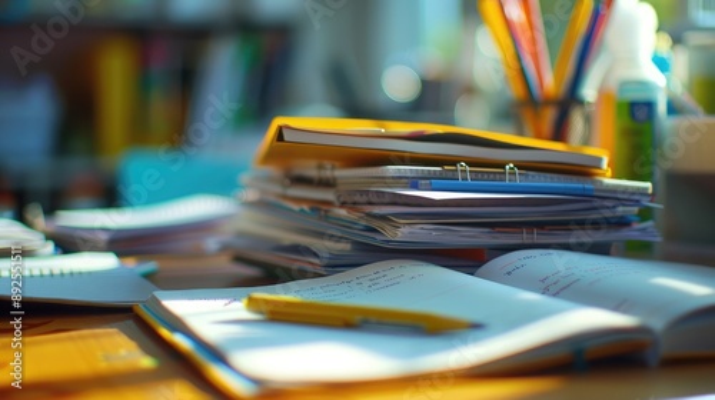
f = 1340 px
From the camera, the pencil holder cup located at x=555, y=120 is more distant than the stack of paper located at x=423, y=196 by 28.6 cm.
Of the two, the yellow folder and the yellow pencil located at x=346, y=313, the farther is the yellow folder.
The z-distance from the camera to pixel x=120, y=303 is 90.9 cm.
Out of pixel x=395, y=207 and pixel x=704, y=9, closest to the camera is pixel x=395, y=207.
The 3D distance between the yellow folder located at x=415, y=146 and the stack of paper located at x=423, y=196 comes to 5.8 cm.
